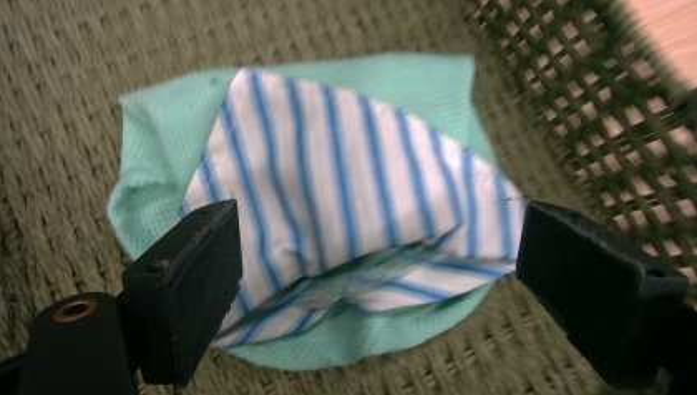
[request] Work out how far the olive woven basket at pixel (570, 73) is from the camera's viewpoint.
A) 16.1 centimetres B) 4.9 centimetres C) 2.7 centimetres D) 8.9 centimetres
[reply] A) 16.1 centimetres
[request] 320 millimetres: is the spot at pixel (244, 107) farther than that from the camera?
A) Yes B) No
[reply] B) No
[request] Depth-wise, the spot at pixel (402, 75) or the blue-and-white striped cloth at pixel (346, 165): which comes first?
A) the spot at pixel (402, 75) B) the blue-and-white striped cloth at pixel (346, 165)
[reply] B) the blue-and-white striped cloth at pixel (346, 165)
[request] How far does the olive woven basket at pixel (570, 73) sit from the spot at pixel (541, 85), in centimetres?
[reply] 1.8 centimetres.
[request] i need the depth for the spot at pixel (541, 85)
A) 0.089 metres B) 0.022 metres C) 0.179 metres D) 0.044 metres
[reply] C) 0.179 metres
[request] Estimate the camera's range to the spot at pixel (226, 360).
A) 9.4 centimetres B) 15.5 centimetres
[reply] B) 15.5 centimetres
